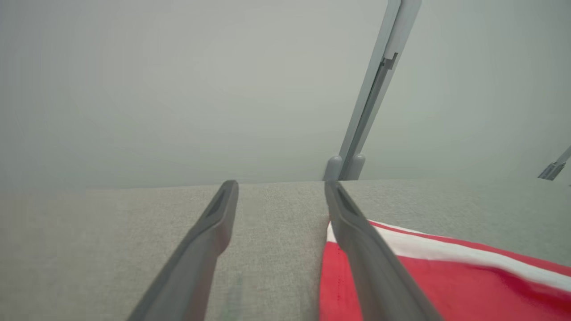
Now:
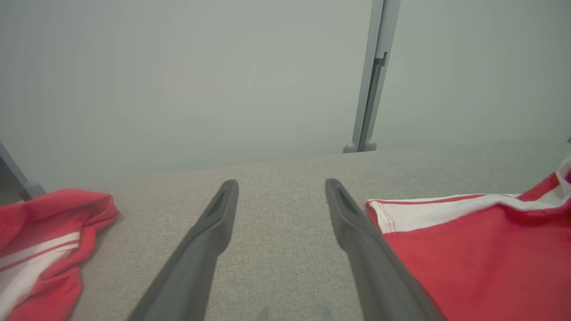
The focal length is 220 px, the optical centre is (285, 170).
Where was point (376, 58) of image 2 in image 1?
[384, 58]
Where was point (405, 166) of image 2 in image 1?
[434, 223]
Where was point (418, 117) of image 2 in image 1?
[414, 134]
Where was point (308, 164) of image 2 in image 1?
[296, 205]
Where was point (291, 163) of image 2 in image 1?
[270, 202]
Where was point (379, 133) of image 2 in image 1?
[370, 148]
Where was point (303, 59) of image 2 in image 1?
[295, 43]
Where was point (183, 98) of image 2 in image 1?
[117, 72]
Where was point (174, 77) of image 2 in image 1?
[104, 39]
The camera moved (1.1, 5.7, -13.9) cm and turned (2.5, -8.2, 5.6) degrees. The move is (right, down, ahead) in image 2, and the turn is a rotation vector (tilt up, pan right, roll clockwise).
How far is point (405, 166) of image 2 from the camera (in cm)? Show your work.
In image 1: (434, 223)
Lens distortion: small
Corrected for the turn = (434, 223) rotated by (-2.5, 8.2, -5.6) degrees = (493, 222)
Parallax in x = 493 − 405 = 88 px
Pixels from centre = 493 − 285 = 208 px
Depth = (focal length × move right − pixels from centre × move ahead) / parallax = (220 × 1.1 − 208 × (-13.9)) / 88 = (242 − (-2891.2)) / 88 = 3133.2 / 88 = 35.6 cm
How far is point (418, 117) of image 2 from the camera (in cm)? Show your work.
In image 1: (414, 134)
Lens distortion: small
Corrected for the turn = (414, 134) rotated by (-2.5, 8.2, -5.6) degrees = (455, 125)
Parallax in x = 455 − 418 = 37 px
Pixels from centre = 455 − 285 = 170 px
Depth = (focal length × move right − pixels from centre × move ahead) / parallax = (220 × 1.1 − 170 × (-13.9)) / 37 = (242 − (-2363)) / 37 = 2605 / 37 = 70.4 cm
